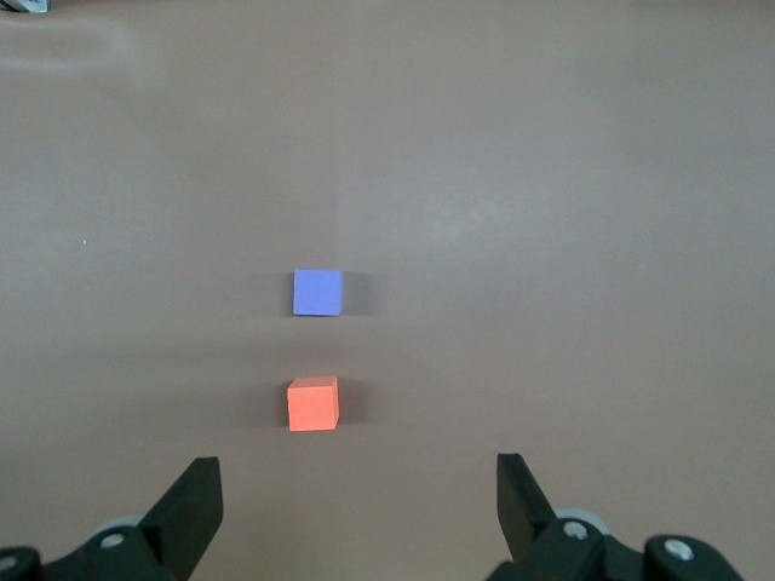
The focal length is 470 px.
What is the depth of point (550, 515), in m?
0.11
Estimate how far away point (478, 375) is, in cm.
70.5
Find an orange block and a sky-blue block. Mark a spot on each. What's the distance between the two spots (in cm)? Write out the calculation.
Orange block: at (313, 396), depth ~ 64.4 cm
Sky-blue block: at (316, 287), depth ~ 63.1 cm
Difference in the image plane ~ 15.0 cm
Depth difference = 64.4 - 63.1 = 1.3 cm
Total distance = sqrt(difference in the image plane**2 + depth difference**2) = sqrt(15.0**2 + 1.3**2) = 15.1 cm
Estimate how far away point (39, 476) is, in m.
0.71
